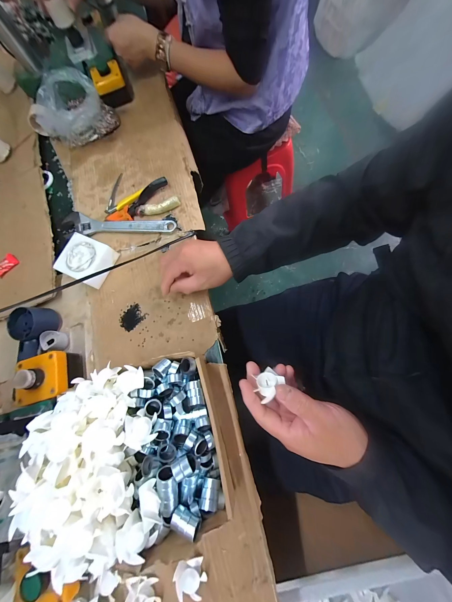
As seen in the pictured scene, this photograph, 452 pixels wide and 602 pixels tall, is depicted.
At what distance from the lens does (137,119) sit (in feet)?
1.79

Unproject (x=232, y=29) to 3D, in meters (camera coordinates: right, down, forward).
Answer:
(0.012, -0.541, 0.441)

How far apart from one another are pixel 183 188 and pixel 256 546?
2.043 ft

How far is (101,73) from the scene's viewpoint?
20.42 inches

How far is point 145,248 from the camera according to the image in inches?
17.72

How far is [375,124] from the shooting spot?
1.30m

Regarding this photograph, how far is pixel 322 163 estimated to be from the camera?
1.27 meters

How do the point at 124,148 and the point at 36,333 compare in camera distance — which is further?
the point at 124,148

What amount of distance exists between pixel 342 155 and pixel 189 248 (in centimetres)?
139.4

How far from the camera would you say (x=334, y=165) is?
1.26m

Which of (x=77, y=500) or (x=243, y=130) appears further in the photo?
(x=243, y=130)

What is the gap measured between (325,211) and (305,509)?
0.64 meters

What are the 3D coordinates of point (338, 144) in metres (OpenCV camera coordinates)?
(0.654, -0.906, 1.284)

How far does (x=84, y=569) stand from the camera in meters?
0.25

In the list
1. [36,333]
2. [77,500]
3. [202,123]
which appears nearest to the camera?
[77,500]

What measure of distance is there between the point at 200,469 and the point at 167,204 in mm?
457

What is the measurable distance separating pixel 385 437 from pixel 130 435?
0.996ft

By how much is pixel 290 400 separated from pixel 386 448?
0.12m

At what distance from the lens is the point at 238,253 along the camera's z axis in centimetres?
34.2

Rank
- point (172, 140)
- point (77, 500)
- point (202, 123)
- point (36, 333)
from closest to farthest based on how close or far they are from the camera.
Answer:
point (77, 500) → point (36, 333) → point (172, 140) → point (202, 123)

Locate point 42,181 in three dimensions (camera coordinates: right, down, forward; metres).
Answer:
(-0.426, -0.278, 0.515)

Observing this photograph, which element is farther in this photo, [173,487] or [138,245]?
[138,245]

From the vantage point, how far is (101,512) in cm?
23.5
